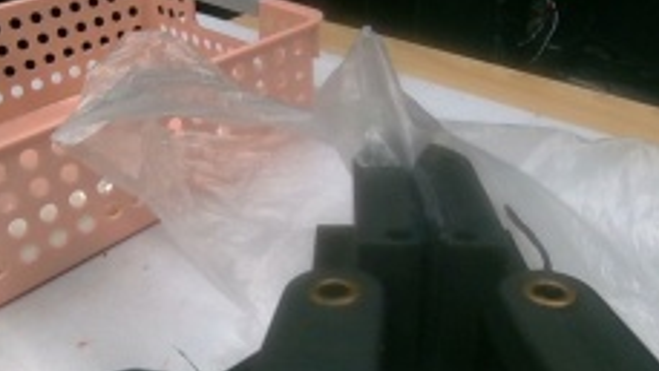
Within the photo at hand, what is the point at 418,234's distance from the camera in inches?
3.27

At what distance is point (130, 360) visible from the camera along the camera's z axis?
0.272 meters

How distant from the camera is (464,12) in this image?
166.5cm

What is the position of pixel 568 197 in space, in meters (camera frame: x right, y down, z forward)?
(0.131, 0.006, 0.337)

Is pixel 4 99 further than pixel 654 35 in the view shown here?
No

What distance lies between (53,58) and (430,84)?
0.982 ft

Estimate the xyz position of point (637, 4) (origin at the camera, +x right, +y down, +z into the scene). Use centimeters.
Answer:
(88.8, -52.3, 175.2)

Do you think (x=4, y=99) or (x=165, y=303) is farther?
(x=4, y=99)

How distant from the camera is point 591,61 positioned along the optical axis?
75.68 inches

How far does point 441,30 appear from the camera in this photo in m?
1.693

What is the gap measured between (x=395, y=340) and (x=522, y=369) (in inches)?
0.81

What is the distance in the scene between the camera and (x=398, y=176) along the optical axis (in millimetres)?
104

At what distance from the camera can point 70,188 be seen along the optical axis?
0.994ft

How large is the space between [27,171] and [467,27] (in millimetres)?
1555

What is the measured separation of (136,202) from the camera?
33.5 cm

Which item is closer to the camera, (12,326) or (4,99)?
(12,326)

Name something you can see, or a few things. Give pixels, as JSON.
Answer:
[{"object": "crinkly clear bag", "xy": [182, 127]}]

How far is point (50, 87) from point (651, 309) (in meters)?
0.431
